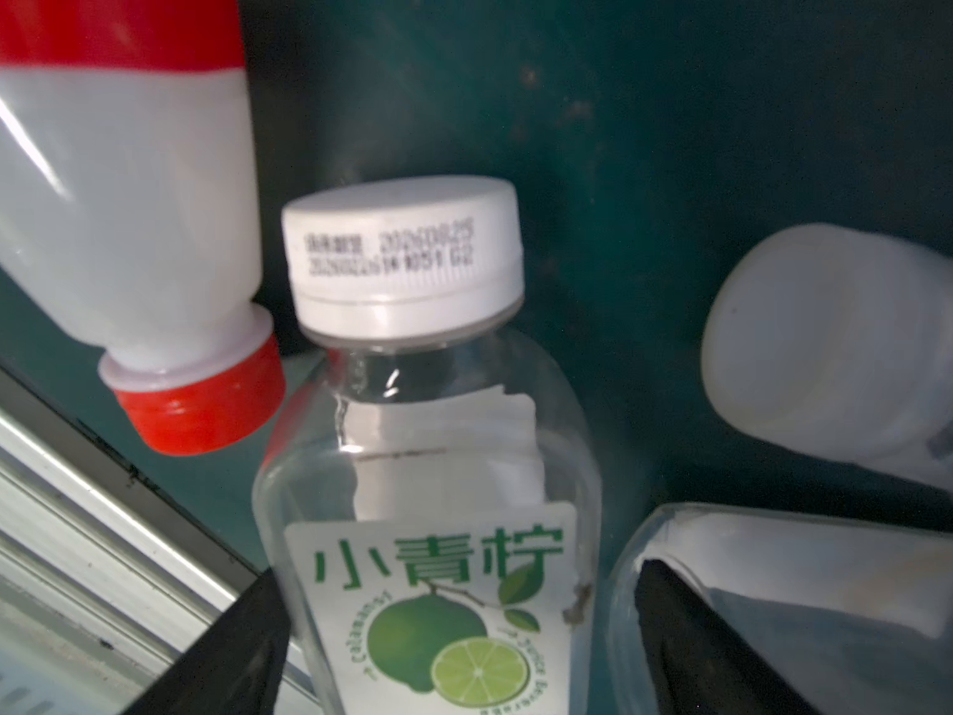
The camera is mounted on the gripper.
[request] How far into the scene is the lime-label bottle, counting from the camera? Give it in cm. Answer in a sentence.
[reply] The distance from the camera to the lime-label bottle is 7.0cm.
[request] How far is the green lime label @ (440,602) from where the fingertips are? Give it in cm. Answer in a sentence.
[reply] The distance from the fingertips to the green lime label @ (440,602) is 1.2cm.
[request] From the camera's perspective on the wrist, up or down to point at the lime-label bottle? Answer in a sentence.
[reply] Per the wrist feed, pointing the jaws at the lime-label bottle needs a move up.
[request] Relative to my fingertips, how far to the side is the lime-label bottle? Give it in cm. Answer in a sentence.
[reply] The side offset from the fingertips to the lime-label bottle works out to 0.4cm to the left.
